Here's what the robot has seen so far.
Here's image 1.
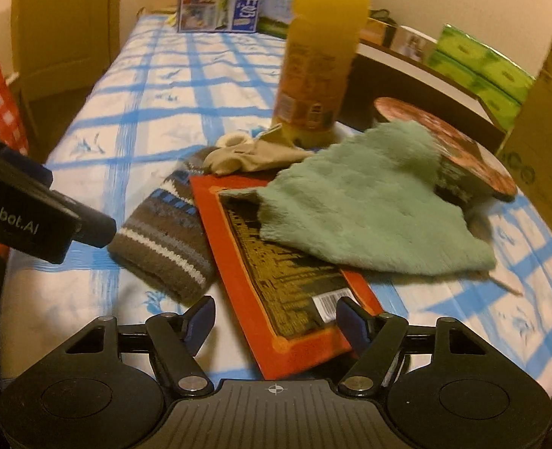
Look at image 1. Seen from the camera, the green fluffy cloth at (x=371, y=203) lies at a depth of 0.240m.
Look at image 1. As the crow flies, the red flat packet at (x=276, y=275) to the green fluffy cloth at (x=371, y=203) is 0.115m.
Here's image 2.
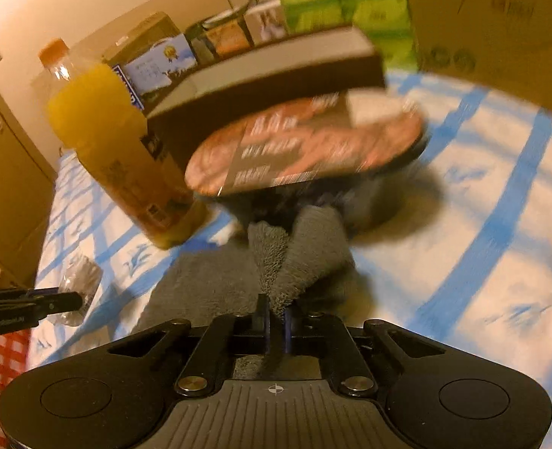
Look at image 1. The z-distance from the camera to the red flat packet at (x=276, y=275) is 0.180m.
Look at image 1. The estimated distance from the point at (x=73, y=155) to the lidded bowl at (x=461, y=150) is 0.452m.
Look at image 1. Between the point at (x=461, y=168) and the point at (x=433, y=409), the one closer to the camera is the point at (x=433, y=409).
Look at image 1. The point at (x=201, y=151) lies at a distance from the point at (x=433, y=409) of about 0.269m.
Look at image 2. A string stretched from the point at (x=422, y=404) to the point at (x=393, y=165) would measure 0.153m.
